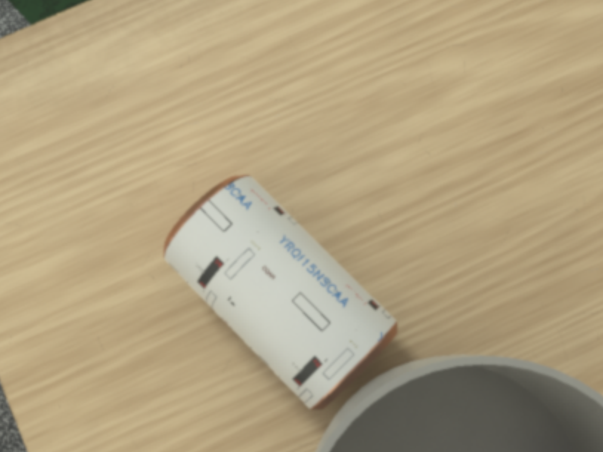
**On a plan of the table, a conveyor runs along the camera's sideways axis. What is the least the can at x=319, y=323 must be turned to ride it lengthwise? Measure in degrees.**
45°

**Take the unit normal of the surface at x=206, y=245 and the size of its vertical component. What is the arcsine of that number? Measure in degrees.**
72°

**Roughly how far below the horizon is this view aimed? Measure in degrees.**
81°

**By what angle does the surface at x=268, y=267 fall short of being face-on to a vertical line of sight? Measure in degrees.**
8°

